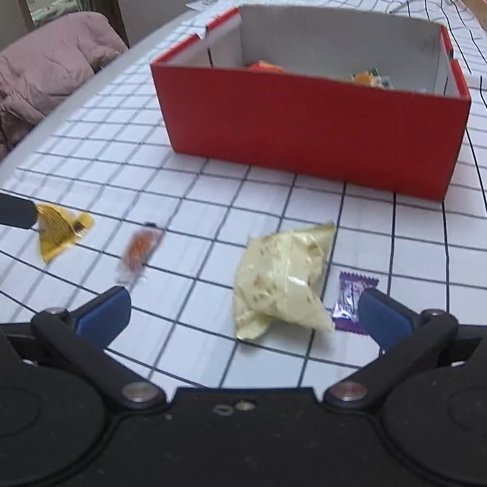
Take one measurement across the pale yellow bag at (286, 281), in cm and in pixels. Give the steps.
Real size ≈ 6.0 cm
Endpoints: (233, 286), (322, 279)
Size in pixels = √((322 − 233)² + (286 − 279)²) = 89 px
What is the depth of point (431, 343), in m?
0.070
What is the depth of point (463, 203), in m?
0.283
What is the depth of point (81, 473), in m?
0.036
